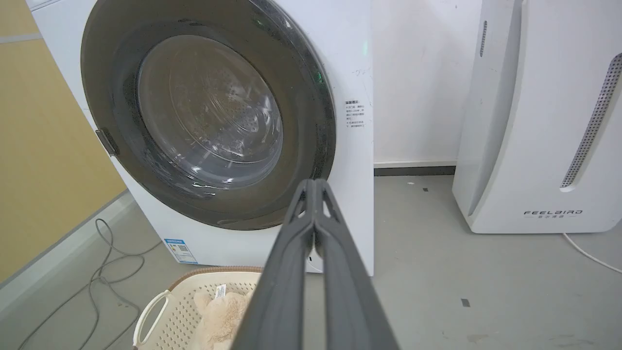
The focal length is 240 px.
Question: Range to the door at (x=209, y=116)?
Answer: It's about 0.512 m away.

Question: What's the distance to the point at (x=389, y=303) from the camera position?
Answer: Depth: 0.583 m.

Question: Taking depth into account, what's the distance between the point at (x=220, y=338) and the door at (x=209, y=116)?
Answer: 0.451 m or so.

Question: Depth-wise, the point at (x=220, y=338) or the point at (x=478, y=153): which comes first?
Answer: the point at (x=220, y=338)

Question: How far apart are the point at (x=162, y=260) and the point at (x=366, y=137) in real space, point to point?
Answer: My estimate is 0.813 m.

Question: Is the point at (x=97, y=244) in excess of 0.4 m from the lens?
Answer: yes

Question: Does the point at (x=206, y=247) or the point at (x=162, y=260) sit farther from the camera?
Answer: My answer is the point at (x=162, y=260).

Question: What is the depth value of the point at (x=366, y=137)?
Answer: 0.413 m.

